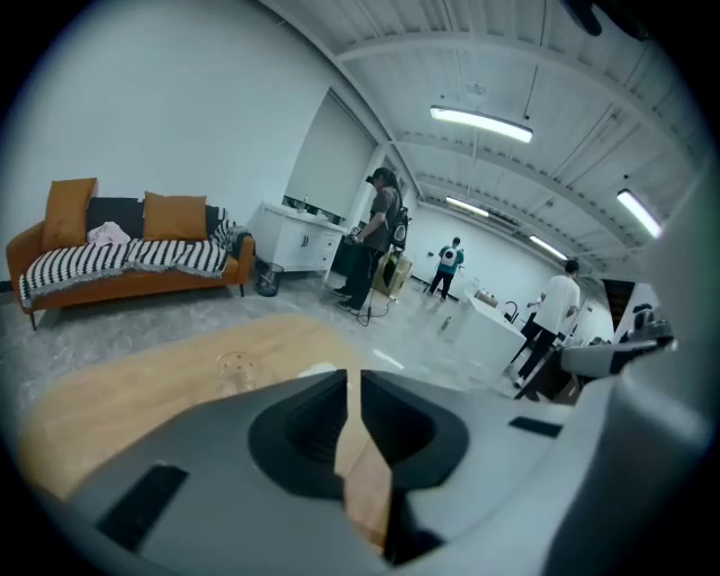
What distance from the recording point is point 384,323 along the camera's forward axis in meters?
1.860

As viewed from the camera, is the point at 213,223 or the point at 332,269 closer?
the point at 213,223

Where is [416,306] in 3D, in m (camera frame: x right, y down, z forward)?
(1.029, 0.318, 2.856)

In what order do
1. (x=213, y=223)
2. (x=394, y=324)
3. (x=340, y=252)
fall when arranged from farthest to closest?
(x=340, y=252)
(x=394, y=324)
(x=213, y=223)

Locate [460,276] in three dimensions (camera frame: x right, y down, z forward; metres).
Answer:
(3.094, -0.367, 4.642)

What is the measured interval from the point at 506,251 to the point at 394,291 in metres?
3.873

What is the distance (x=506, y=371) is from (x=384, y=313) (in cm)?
191.3

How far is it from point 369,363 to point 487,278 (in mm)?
5280

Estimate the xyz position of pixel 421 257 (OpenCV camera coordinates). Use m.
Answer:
(1.910, -0.943, 4.875)

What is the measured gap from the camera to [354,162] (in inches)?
98.81

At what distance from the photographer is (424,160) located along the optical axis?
3068mm

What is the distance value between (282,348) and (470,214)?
5461mm

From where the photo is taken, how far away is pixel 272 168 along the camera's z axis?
57.19 inches

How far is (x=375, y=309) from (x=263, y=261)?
1397 millimetres

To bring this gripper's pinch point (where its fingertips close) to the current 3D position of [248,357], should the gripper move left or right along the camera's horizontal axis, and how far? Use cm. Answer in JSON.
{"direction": "left", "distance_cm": 29.2}

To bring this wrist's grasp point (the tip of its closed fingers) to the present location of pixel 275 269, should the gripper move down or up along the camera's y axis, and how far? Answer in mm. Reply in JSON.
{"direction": "up", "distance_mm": 235}

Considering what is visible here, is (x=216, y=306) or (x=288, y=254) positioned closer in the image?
(x=216, y=306)

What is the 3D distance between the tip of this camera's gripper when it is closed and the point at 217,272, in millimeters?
1277

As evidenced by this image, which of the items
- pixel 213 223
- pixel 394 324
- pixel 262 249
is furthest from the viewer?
pixel 394 324

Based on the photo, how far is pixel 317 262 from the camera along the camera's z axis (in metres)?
2.111

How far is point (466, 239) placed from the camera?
4.350 metres

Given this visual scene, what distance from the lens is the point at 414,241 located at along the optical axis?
16.064ft

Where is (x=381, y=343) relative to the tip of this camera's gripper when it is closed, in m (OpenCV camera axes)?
(0.209, 0.445, 1.365)

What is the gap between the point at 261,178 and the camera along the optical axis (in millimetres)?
1420

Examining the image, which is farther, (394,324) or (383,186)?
(394,324)

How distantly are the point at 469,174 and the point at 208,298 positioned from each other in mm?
4574

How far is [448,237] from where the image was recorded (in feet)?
14.822
